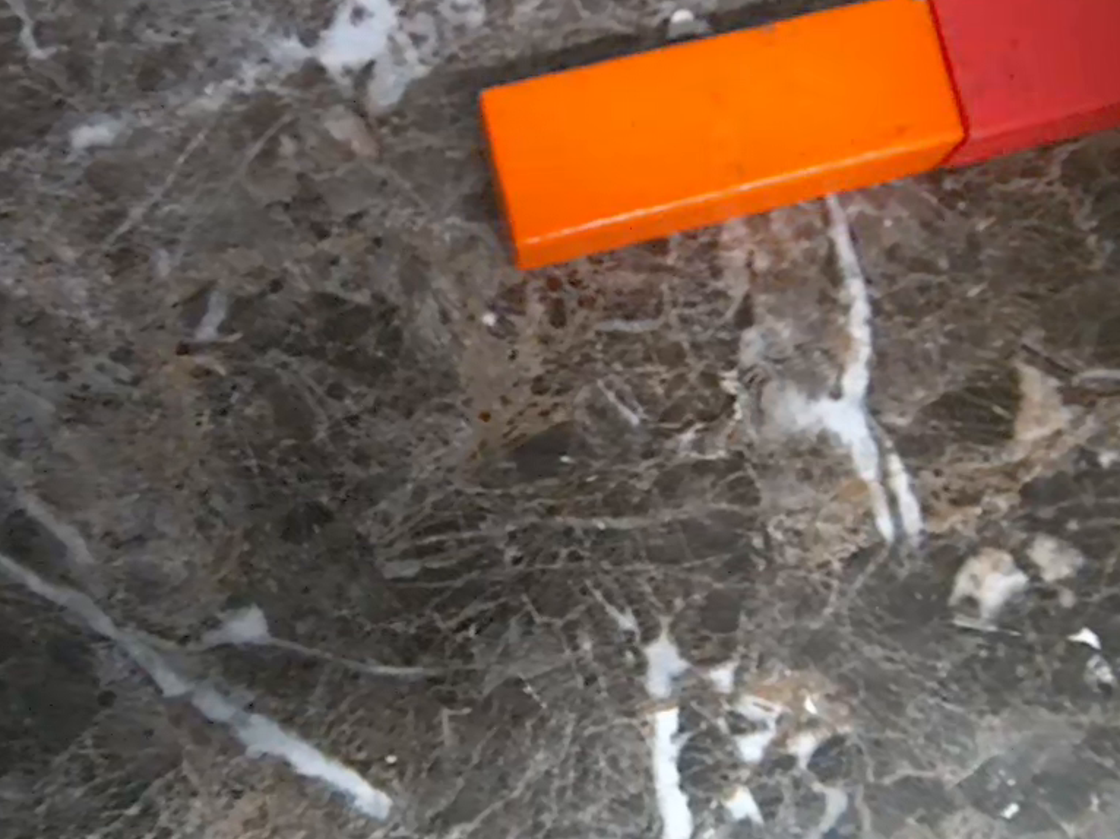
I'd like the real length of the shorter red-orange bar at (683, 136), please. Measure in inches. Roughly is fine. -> 3 inches
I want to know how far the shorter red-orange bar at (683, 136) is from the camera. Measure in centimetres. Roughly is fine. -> 18 centimetres
